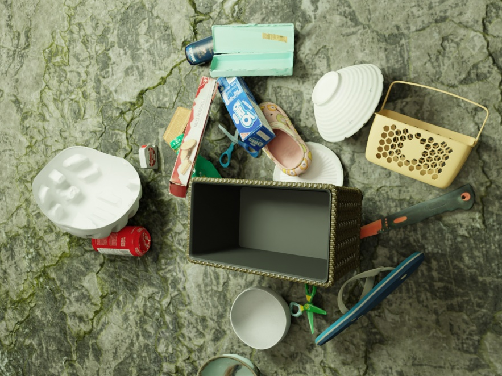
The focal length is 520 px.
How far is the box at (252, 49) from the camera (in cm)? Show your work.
Opposite edges: (213, 50), (294, 49)
True size across the view ~ 18.0 cm
Size in the image = sqrt((294 - 213)**2 + (50 - 49)**2) = 81 px
Distance from the camera = focal length * true size / size in the image = 520 * 18.0 / 81 = 115.6 cm
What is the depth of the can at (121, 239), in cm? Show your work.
Opposite edges: (91, 241), (150, 241)
True size across the view ~ 15.3 cm
Size in the image = 150 - 91 = 59 px
Distance from the camera = focal length * true size / size in the image = 520 * 15.3 / 59 = 134.8 cm
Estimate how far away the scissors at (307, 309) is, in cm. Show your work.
Opposite edges: (316, 286), (292, 316)
True size across the view ~ 8.2 cm
Size in the image = sqrt((316 - 292)**2 + (316 - 286)**2) = 38 px
Distance from the camera = focal length * true size / size in the image = 520 * 8.2 / 38 = 112.2 cm
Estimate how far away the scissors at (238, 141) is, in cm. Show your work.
Opposite edges: (223, 126), (223, 167)
True size across the view ~ 9.8 cm
Size in the image = 167 - 126 = 41 px
Distance from the camera = focal length * true size / size in the image = 520 * 9.8 / 41 = 124.3 cm
